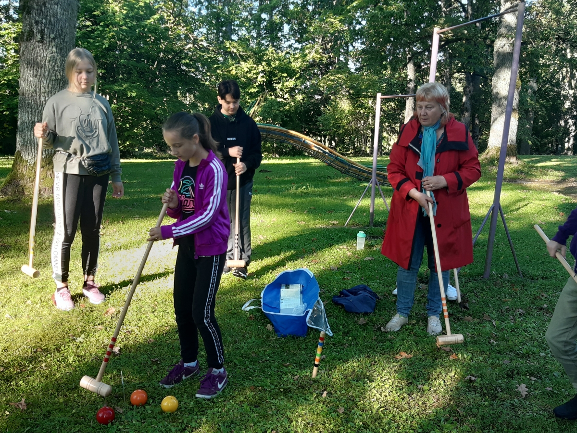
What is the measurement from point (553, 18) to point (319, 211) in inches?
649

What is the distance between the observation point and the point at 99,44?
67.5ft

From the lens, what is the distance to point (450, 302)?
515 centimetres

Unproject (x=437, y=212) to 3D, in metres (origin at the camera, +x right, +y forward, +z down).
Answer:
(1.30, 4.08, -0.03)

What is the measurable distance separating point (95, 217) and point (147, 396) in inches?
78.9

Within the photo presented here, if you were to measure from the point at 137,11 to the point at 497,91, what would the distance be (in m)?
16.4

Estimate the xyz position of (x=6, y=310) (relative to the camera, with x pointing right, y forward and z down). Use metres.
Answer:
(-2.73, 4.50, 0.90)

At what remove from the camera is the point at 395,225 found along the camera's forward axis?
4337 mm

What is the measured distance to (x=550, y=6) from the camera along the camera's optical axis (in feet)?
62.8

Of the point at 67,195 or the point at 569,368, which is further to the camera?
the point at 67,195

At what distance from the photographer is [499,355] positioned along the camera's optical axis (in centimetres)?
406

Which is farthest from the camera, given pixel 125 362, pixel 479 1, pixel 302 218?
pixel 479 1

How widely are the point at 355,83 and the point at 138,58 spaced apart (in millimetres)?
11299

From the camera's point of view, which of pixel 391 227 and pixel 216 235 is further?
pixel 391 227

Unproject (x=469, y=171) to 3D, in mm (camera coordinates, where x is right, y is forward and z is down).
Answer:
(1552, 4002, -386)

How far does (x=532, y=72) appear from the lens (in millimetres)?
22044

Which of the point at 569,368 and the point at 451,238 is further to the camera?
the point at 451,238

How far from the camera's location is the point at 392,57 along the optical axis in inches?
899

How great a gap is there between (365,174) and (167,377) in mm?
11612

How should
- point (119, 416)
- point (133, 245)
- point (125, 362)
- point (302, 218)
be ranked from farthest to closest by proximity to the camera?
point (302, 218) > point (133, 245) > point (125, 362) > point (119, 416)

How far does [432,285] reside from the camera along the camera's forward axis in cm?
442

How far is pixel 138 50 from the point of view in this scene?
73.1ft

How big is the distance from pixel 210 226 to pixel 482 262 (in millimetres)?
4708
